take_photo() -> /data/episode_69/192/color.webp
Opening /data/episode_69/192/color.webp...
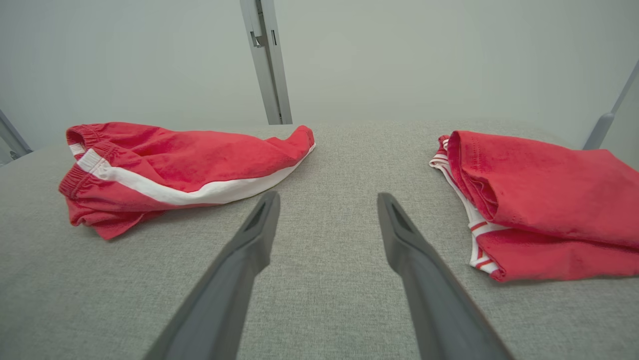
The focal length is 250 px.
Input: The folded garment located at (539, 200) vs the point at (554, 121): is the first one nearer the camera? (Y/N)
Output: Y
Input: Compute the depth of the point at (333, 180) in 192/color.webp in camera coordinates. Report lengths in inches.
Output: 11.1
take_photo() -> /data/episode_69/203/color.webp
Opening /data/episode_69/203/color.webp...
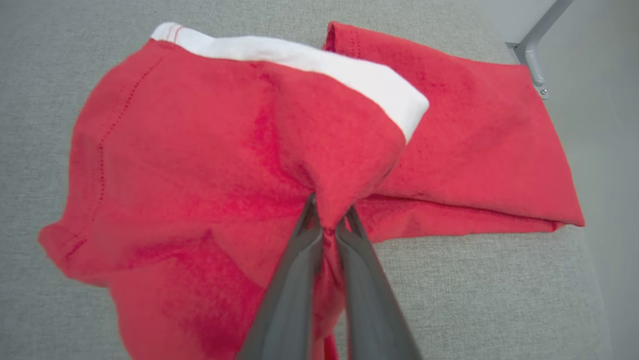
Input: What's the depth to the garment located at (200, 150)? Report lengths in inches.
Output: 4.4
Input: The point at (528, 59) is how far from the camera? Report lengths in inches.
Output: 28.3
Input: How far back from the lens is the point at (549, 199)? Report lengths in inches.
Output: 7.0
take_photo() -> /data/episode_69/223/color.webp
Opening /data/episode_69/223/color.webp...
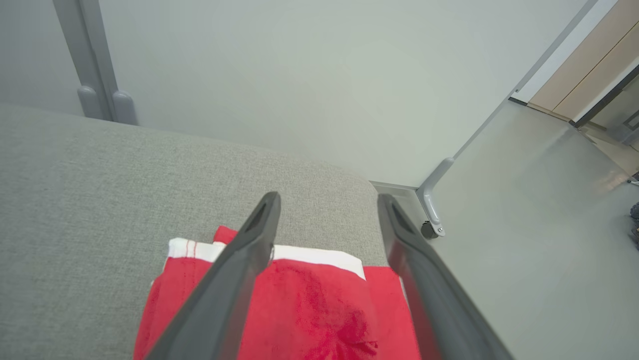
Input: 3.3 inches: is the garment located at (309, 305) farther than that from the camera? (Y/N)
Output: Y
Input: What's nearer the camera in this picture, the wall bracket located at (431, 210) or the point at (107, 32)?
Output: point at (107, 32)
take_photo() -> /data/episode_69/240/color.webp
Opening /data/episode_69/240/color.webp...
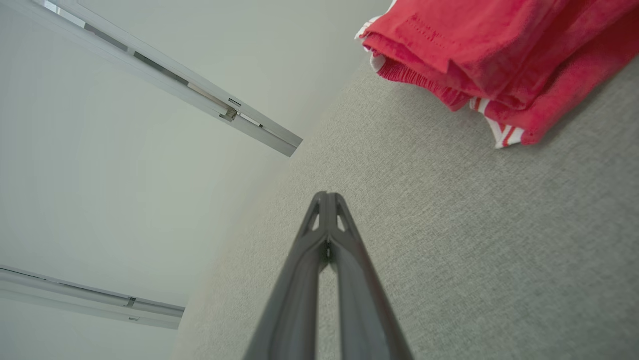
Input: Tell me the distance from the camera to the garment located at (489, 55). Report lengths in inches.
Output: 4.1
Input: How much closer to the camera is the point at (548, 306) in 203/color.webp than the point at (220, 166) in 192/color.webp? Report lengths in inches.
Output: 3.1
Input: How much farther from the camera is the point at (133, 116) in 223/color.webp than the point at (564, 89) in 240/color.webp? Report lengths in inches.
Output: 18.7
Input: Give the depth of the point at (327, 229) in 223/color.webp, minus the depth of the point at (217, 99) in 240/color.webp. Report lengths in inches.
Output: -8.7
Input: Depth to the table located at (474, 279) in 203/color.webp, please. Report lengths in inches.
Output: 6.8
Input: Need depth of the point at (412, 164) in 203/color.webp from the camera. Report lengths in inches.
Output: 6.1
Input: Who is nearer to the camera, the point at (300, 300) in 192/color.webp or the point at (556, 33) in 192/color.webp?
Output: point at (300, 300) in 192/color.webp
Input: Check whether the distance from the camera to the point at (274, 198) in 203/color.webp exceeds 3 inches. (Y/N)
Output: Y
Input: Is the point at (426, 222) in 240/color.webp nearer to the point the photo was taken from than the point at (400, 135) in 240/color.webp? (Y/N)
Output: Y
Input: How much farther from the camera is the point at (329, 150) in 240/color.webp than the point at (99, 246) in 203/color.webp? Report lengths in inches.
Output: 8.0
